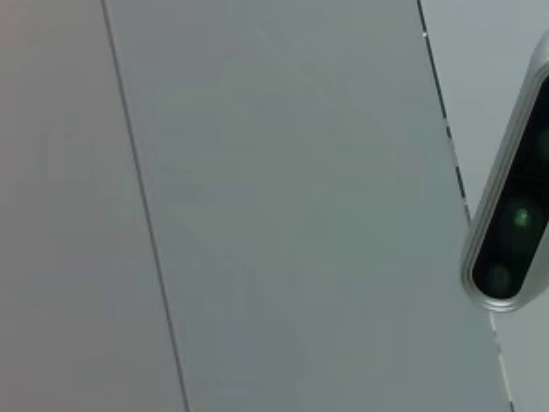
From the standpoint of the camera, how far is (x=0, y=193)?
1.801 feet

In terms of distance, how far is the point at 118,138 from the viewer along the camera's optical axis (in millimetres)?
624

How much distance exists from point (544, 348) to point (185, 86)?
0.414 metres

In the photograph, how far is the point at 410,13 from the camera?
941 mm

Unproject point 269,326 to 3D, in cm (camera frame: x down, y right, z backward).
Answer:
(7.6, -0.3, -70.0)

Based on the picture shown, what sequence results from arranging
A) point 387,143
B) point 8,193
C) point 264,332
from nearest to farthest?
point 8,193, point 264,332, point 387,143

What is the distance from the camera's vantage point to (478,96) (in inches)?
36.08

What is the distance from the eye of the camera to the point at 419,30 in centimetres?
94.8

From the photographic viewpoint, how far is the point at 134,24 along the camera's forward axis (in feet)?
2.160

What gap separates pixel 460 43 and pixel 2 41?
0.454 metres

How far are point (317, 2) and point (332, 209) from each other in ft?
0.518

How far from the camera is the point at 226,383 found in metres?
0.654

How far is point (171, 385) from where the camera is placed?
614 mm

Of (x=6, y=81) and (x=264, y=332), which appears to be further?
(x=264, y=332)

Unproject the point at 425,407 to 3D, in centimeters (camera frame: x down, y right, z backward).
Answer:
(15.1, 11.3, -82.8)

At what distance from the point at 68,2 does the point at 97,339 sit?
0.607 feet

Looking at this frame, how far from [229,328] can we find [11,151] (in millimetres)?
179

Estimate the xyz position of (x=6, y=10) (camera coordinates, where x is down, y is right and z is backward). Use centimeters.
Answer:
(-9.9, -13.6, -58.0)

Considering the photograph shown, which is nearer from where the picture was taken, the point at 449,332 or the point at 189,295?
the point at 189,295

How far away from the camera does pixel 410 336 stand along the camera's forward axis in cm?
83.3

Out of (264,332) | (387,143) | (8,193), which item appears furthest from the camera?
(387,143)

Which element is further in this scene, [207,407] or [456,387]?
[456,387]

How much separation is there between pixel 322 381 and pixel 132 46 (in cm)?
25.0
